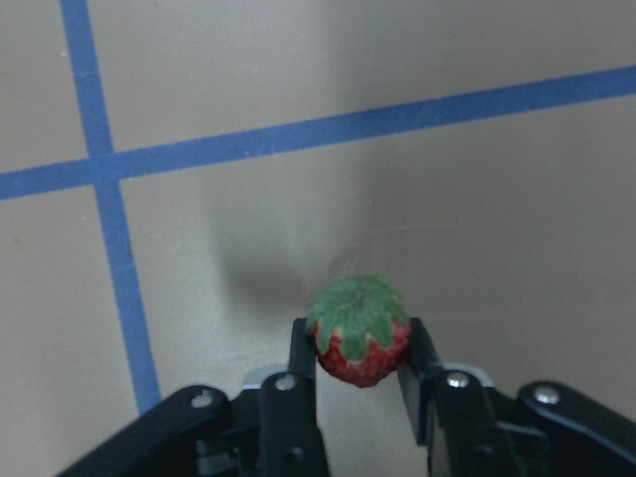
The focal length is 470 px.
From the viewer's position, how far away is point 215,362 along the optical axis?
0.179 m

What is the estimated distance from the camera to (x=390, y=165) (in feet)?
0.564

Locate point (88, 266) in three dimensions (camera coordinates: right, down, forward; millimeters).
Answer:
(-91, 11, 178)

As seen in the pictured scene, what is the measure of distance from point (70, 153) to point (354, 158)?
0.349 ft

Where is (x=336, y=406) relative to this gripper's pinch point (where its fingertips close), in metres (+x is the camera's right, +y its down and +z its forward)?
(-0.007, 0.027, 0.019)

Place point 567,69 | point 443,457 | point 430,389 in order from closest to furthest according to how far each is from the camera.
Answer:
1. point 443,457
2. point 430,389
3. point 567,69

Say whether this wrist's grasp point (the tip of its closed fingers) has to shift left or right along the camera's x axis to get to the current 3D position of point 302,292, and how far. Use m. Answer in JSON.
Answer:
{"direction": "left", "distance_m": 0.020}

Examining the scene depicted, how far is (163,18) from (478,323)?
162 millimetres

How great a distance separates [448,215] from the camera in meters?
0.173

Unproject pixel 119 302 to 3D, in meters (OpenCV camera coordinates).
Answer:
(-0.079, 0.025, 0.177)

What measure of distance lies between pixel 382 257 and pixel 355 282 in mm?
28

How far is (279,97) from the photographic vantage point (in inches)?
6.70

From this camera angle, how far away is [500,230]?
0.172 m

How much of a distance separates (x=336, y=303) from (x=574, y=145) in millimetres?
106

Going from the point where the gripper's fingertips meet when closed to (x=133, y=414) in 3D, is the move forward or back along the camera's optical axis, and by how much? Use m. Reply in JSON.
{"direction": "forward", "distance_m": 0.022}

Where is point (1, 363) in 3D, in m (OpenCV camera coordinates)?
(-0.127, 0.050, 0.181)

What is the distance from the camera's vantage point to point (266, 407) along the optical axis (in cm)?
10.1

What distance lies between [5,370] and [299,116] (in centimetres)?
15.1

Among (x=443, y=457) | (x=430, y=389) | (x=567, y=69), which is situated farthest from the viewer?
(x=567, y=69)

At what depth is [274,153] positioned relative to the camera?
17.2 cm

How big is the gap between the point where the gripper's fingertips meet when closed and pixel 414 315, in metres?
0.029

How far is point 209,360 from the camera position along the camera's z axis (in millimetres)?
179

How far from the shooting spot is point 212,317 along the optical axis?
0.583 ft

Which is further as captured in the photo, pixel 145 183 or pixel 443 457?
pixel 145 183

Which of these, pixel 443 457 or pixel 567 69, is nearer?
pixel 443 457

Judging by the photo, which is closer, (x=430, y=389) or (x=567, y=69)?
(x=430, y=389)

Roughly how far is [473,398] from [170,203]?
0.126 m
